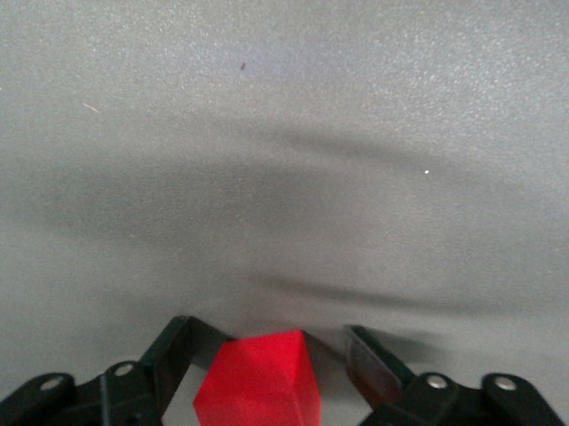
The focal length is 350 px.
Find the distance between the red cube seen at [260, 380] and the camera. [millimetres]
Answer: 120
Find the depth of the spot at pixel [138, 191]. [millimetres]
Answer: 138
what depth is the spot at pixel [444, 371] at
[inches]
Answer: 6
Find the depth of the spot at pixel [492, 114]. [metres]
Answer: 0.12
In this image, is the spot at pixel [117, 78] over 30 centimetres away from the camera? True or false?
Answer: false
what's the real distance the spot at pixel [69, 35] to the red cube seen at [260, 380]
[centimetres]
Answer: 15
